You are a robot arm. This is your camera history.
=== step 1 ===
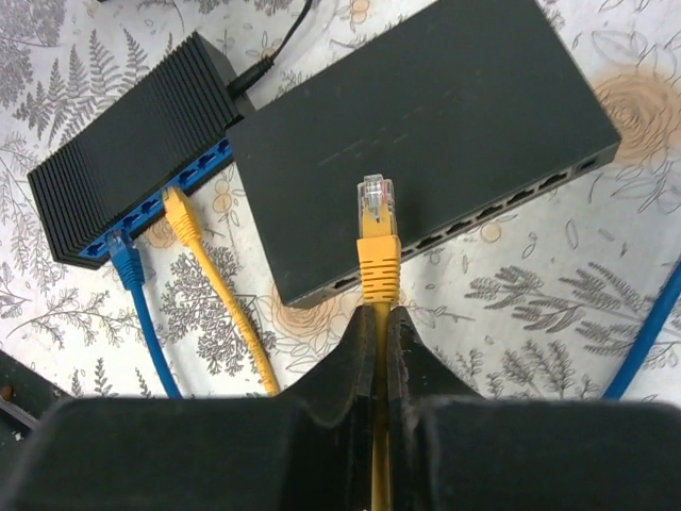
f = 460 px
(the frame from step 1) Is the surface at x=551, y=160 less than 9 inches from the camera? Yes.
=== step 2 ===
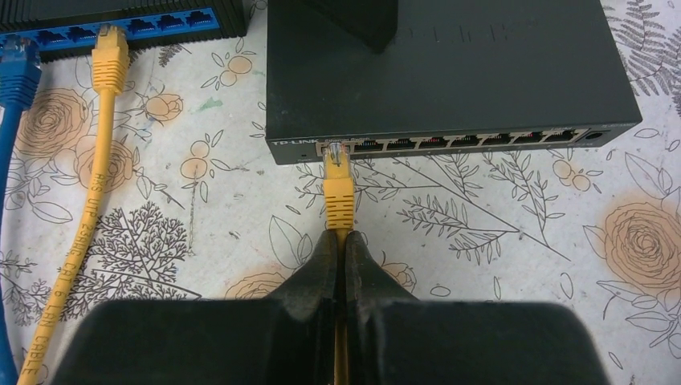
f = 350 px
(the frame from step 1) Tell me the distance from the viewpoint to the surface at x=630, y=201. Roughly 7.2 inches from the viewpoint.
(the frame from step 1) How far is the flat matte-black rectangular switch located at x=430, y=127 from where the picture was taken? 7.8 inches or so.
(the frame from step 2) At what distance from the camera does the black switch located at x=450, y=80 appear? Somewhere near 6.0 inches.
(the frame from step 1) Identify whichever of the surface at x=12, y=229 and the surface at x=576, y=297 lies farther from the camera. The surface at x=12, y=229.
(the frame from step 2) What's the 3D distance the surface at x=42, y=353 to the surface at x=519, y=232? roughly 8.1 inches
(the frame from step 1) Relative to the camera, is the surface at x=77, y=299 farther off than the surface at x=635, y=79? Yes.
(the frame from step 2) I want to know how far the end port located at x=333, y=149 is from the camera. 5.8 inches.
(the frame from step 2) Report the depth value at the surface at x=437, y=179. Looks like 6.4 inches.
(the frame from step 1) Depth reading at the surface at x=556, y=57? Roughly 7.2 inches.
